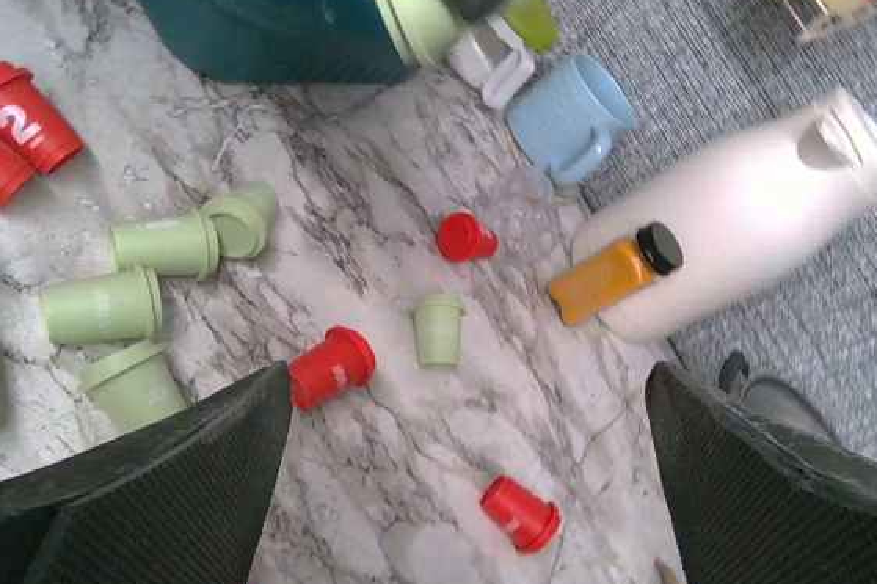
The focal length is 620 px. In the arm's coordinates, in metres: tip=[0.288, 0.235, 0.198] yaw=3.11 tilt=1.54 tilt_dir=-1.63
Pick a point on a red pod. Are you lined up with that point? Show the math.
Red pod: pixel (341, 361)
Going straight down, the gripper lands at: (185, 552)
Gap right in the image ≈ 0.042 m
Gap up in the image ≈ 0.097 m
Image right, in the arm's axes = (cos(yaw), sin(yaw)) = (cos(3.11), sin(3.11)) = (-1.000, 0.032)
Image up, in the arm's axes = (-sin(yaw), cos(yaw)) = (-0.032, -1.000)
Move = gap right * image right + gap up * image up = 0.042 * (-1.000, 0.032) + 0.097 * (-0.032, -1.000) = (-0.045, -0.096) m
Target = tip + move = (0.288, 0.235) + (-0.045, -0.096) = (0.243, 0.139) m
Length of the move = sqrt((-0.045)^2 + (-0.096)^2) = 0.106 m
Lined up (within 0.02 m)? 0.106 >= 0.02, so no
